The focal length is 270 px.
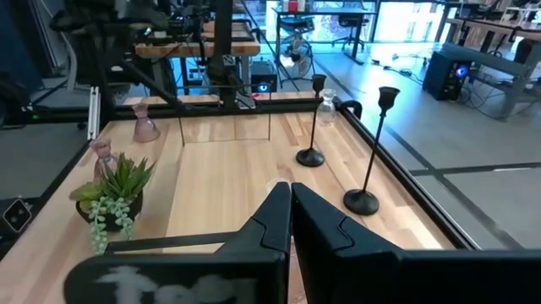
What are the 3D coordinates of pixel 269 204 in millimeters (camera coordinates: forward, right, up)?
(84, 0, -16)

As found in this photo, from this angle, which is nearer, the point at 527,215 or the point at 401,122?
the point at 527,215

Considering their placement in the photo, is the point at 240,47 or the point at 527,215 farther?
the point at 527,215

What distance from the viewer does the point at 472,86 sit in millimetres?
3537

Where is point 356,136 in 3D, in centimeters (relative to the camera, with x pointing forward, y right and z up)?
(77.3, 24.7, 4.6)

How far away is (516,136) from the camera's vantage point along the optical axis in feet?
8.390

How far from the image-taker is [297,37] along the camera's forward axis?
138.26 inches

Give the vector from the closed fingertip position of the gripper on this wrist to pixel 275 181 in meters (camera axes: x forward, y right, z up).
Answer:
(0.423, 0.003, -0.036)

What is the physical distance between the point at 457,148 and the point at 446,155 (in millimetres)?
208

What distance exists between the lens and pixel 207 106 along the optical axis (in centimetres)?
88.2

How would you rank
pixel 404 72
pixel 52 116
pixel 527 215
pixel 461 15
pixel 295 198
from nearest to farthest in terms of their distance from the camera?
pixel 295 198 < pixel 52 116 < pixel 527 215 < pixel 461 15 < pixel 404 72

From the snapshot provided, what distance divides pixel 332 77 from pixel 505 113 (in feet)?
6.498

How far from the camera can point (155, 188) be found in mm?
573

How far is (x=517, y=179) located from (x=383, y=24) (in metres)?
3.561

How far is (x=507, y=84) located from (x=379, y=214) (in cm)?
366.4

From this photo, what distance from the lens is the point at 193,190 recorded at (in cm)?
50.3

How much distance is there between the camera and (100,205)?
0.427 metres

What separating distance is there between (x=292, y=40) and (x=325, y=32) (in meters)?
1.266

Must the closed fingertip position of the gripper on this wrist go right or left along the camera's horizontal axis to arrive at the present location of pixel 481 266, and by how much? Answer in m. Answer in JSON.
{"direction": "right", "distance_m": 0.017}

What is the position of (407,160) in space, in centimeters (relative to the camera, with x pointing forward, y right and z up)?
(219.1, 110.9, -6.4)

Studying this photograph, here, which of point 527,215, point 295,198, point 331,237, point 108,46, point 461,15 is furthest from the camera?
point 461,15

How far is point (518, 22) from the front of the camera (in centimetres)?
282.4

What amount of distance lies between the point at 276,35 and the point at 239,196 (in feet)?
11.417

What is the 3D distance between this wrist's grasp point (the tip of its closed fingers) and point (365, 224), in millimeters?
438

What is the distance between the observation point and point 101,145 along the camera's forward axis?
21.46 inches

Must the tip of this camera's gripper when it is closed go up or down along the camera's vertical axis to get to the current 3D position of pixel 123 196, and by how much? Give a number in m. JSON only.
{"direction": "down", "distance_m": 0.052}

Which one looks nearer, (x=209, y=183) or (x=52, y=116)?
(x=209, y=183)
